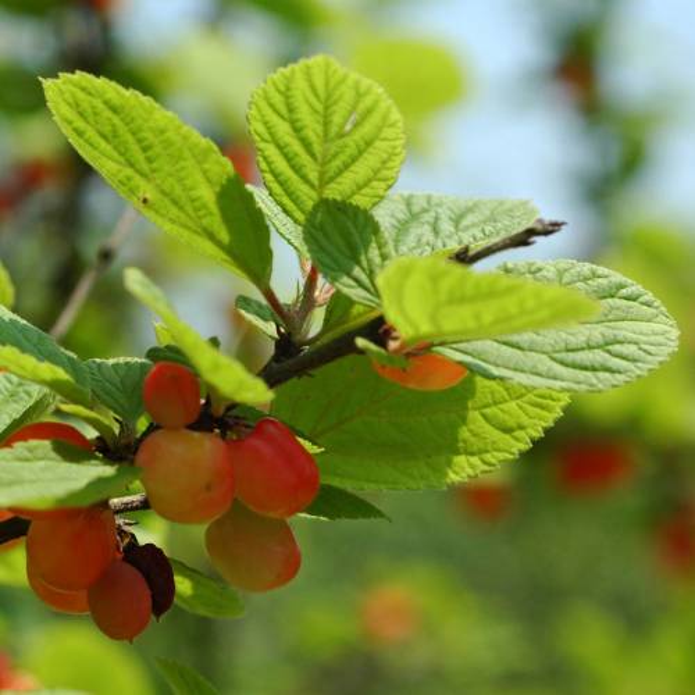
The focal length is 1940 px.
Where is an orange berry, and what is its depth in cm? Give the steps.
Position in the image: (186, 474)
Edge pixels: (148, 437), (223, 512)
Apparent size = sqrt((223 - 148)^2 + (512 - 437)^2) = 106 px
Real size: about 1.4 cm
Depth = focal length * real size / apparent size = 1940 * 1.4 / 106 = 25.6 cm
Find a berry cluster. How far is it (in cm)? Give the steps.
Position in the image: (227, 481)
Edge pixels: (146, 378), (293, 576)
Apparent size = sqrt((293 - 146)^2 + (576 - 378)^2) = 247 px
Real size: about 3.3 cm
Depth = focal length * real size / apparent size = 1940 * 3.3 / 247 = 25.9 cm
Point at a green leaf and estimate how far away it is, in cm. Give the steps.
Position in the image: (412, 427)
Edge pixels: (273, 413), (551, 424)
Apparent size = sqrt((551 - 273)^2 + (424 - 413)^2) = 278 px
Real size: about 4.1 cm
Depth = focal length * real size / apparent size = 1940 * 4.1 / 278 = 28.6 cm
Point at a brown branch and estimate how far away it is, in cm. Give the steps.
Position in the image: (509, 241)
Edge pixels: (455, 260), (565, 223)
Apparent size = sqrt((565 - 455)^2 + (260 - 223)^2) = 116 px
Real size: about 1.5 cm
Depth = focal length * real size / apparent size = 1940 * 1.5 / 116 = 25.1 cm
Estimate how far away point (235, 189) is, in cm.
26.5
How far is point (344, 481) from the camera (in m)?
0.29
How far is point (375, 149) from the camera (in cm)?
27.0
